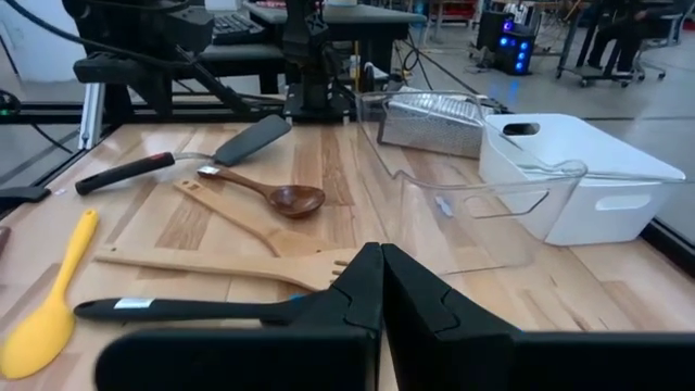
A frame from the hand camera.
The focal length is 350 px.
> How far is the spot at pixel (457, 46) from where the picture was taken (cm)? A rough figure will do. Number only.
514
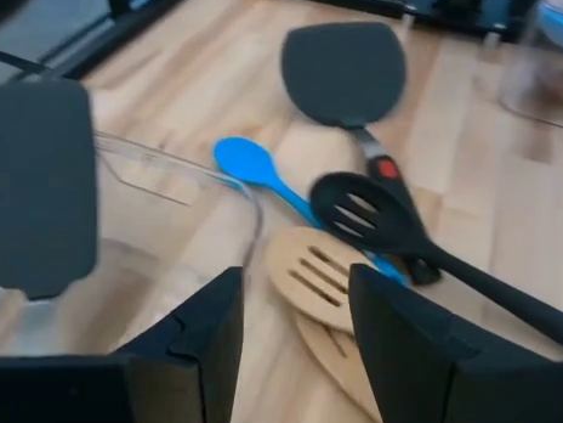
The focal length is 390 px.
> How far is the spot at pixel (102, 65) from where the picture was taken (cm)? A rough figure will do. Number only.
46
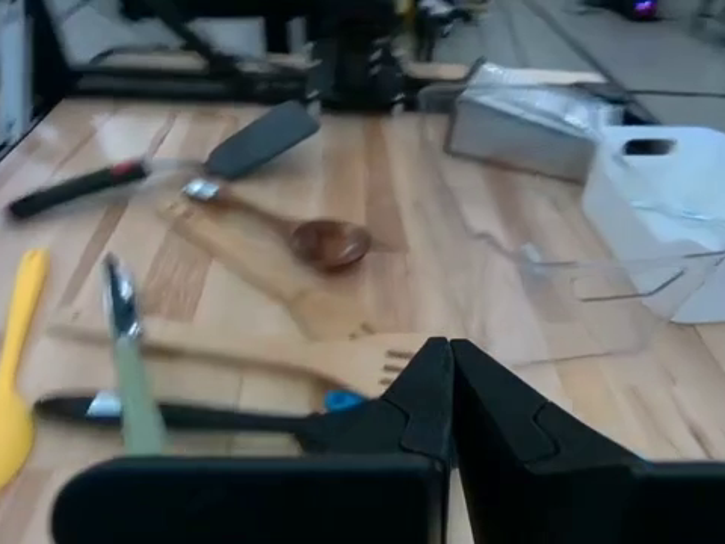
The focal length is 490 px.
> How far is the spot at pixel (473, 496) from where the picture was taken (cm)? A rough figure will do. Number only.
8
